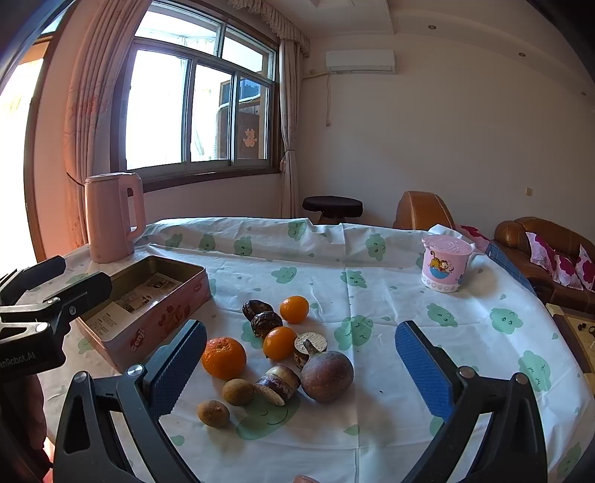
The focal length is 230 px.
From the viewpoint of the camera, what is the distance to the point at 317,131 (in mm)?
2380

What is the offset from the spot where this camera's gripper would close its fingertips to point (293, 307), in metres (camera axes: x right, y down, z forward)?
(-0.010, 0.029, 0.156)

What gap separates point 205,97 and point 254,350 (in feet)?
6.374

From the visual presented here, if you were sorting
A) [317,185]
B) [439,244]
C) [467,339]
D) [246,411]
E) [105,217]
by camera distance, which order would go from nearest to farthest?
[246,411]
[467,339]
[439,244]
[105,217]
[317,185]

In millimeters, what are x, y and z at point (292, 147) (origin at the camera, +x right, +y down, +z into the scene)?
(-79, -1182, 2288)

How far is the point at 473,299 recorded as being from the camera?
31.7cm

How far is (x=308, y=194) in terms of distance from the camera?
8.738ft

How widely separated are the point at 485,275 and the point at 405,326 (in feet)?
1.257

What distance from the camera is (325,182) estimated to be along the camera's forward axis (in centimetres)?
255.4

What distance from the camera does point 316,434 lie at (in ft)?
0.482

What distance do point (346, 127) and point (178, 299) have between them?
257.6 cm

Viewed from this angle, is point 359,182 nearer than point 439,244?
No

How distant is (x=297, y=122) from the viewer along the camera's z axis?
2247mm

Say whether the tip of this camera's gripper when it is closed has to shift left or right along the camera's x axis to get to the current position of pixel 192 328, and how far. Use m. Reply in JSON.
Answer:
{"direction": "left", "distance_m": 0.051}

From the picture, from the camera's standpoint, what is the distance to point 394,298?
0.345 meters

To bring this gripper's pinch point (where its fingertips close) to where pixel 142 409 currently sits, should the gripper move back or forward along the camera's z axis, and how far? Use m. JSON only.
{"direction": "back", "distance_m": 0.086}

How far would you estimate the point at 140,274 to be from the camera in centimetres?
34.6

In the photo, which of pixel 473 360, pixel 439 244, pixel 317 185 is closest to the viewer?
pixel 473 360

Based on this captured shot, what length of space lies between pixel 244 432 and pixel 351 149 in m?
2.618

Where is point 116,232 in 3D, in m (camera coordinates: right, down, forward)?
(-0.453, -0.057, 0.429)

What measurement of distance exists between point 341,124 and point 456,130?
1307mm

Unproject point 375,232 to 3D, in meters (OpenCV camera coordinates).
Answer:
(0.169, -0.053, 0.491)

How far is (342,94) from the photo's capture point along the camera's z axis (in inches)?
82.87

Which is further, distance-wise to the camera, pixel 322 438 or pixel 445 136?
pixel 445 136

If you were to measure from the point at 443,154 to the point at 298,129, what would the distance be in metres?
1.689

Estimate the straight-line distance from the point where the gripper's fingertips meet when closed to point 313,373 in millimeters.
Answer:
77
